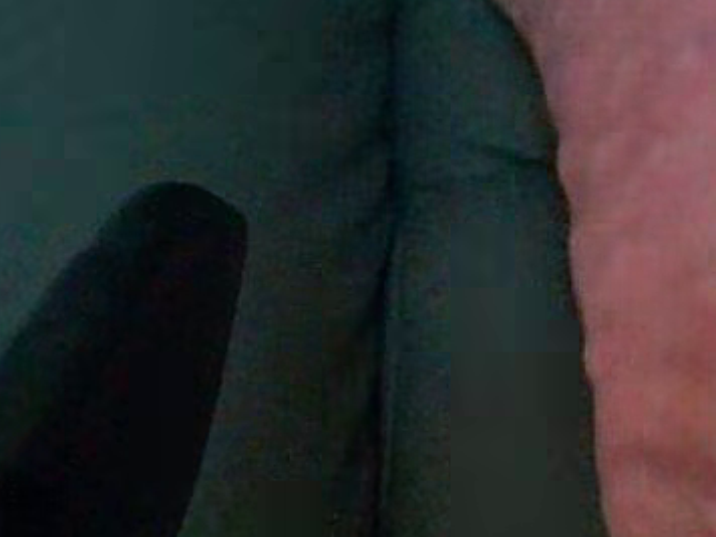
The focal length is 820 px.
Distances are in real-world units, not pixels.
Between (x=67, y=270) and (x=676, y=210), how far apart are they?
124mm

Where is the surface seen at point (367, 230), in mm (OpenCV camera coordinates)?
(3, -13, 268)

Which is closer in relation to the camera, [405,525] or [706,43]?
[706,43]

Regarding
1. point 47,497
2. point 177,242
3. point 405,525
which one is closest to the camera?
point 47,497

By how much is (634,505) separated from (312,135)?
0.155 metres

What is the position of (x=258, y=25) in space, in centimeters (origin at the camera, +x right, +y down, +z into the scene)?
(-3.2, -8.0, 26.5)

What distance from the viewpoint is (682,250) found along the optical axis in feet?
0.515

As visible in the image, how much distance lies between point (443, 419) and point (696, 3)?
0.130m

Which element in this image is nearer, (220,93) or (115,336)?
(115,336)

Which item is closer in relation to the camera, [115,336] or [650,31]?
[115,336]

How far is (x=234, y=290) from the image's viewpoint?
10.4 cm

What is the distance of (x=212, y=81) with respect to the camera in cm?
24.3

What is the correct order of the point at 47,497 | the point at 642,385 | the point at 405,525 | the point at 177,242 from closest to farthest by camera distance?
the point at 47,497
the point at 177,242
the point at 642,385
the point at 405,525

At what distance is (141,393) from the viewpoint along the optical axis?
0.075 meters

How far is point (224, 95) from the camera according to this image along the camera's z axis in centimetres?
24.4

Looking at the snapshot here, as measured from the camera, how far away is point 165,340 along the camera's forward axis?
0.080m

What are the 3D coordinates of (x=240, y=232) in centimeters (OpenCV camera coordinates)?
(-1.5, -0.5, 10.5)

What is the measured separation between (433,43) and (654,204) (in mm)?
177

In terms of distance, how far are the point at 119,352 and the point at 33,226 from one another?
0.468ft

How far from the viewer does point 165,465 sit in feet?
0.266

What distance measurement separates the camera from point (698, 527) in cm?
14.3

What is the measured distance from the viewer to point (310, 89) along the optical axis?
0.271 metres

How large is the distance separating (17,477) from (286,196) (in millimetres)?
186
